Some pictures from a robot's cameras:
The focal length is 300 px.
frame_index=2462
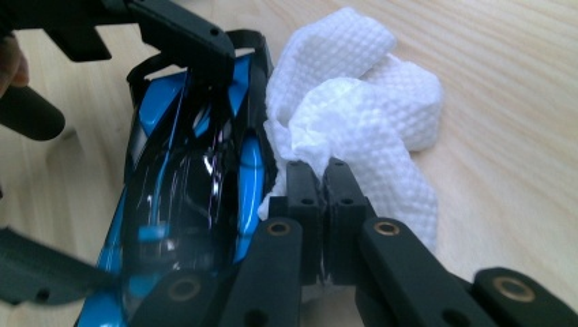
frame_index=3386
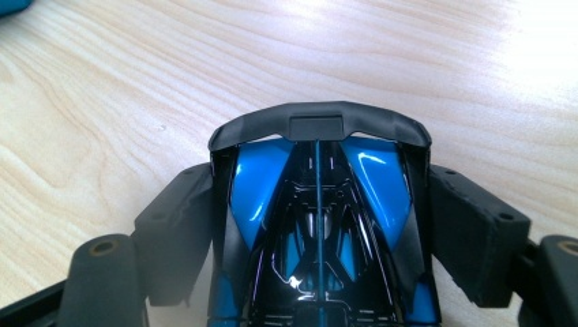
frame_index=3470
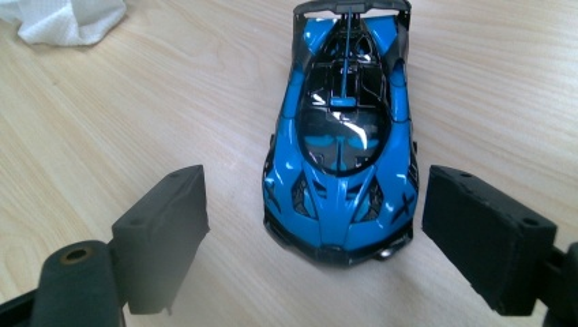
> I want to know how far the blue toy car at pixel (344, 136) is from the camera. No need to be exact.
Its depth is about 14 cm.
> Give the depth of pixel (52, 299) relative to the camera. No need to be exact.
Roughly 5 cm.
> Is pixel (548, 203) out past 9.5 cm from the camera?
Yes
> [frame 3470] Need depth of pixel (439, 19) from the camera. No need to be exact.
Maybe 21 cm.
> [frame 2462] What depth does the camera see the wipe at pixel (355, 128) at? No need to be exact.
I'd say 9 cm.
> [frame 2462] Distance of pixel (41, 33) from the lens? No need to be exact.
Approximately 28 cm.
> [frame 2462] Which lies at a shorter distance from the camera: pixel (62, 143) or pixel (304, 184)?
Closer: pixel (304, 184)
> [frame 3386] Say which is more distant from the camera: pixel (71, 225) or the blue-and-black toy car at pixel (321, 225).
Pixel (71, 225) is deeper.
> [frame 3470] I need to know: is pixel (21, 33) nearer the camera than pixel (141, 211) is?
No
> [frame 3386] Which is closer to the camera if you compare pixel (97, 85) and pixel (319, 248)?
It's pixel (319, 248).
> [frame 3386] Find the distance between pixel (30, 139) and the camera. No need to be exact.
The camera is 15 cm from pixel (30, 139).
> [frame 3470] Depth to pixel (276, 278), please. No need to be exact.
13 cm from the camera.
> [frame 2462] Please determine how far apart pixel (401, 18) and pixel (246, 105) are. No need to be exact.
It's about 10 cm.
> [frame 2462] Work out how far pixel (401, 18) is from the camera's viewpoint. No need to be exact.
Depth: 14 cm.
